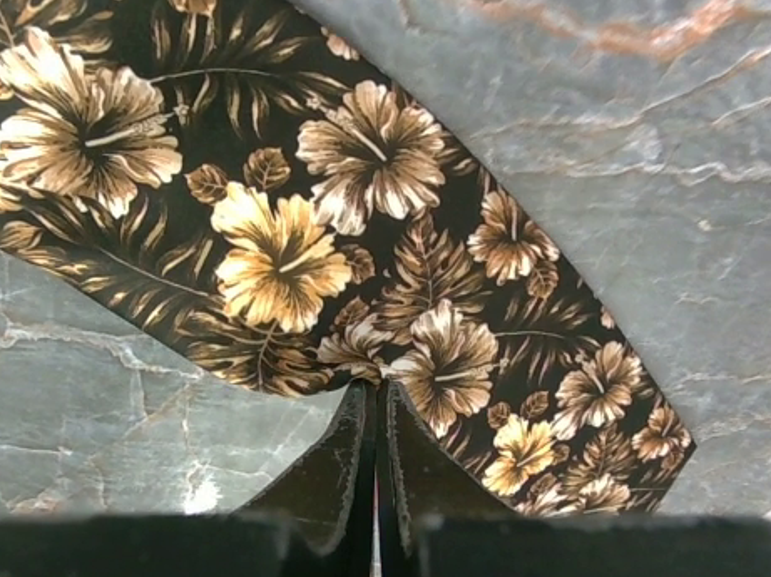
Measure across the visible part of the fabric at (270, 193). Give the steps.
True size ≈ 7.4 cm
Edges: (179, 350), (355, 50)
Size in pixels = √((355 - 179)² + (350 - 50)²) = 348 px
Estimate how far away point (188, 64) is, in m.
0.113
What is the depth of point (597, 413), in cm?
18.7
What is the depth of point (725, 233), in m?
0.168
